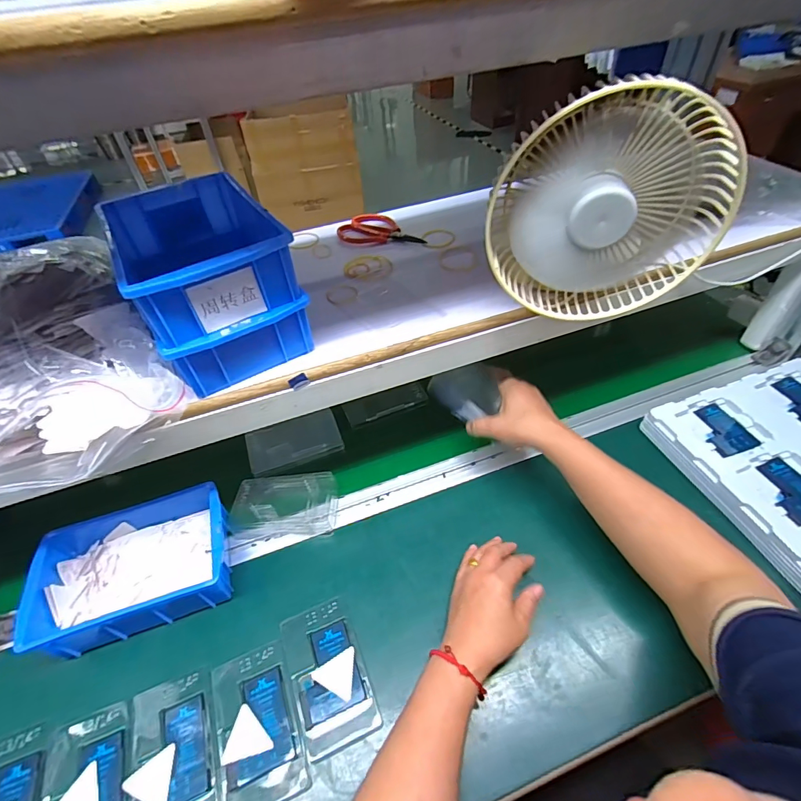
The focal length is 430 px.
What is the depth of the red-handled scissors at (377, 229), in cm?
59.8
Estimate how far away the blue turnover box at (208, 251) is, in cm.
40.5
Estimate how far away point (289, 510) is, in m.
0.554
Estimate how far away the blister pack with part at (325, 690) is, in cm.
43.7
